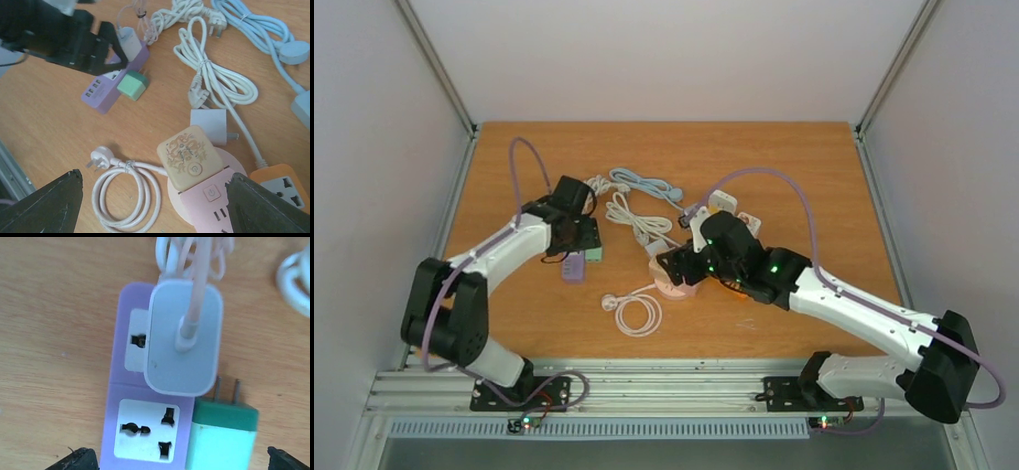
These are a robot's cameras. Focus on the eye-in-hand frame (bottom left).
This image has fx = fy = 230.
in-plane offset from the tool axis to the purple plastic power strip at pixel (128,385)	Left 1.1 inches, up 0.5 inches
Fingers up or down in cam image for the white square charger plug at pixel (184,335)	Up
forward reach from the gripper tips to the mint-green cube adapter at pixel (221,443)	1.5 inches
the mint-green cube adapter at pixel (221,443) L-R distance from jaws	Right 1.0 inches
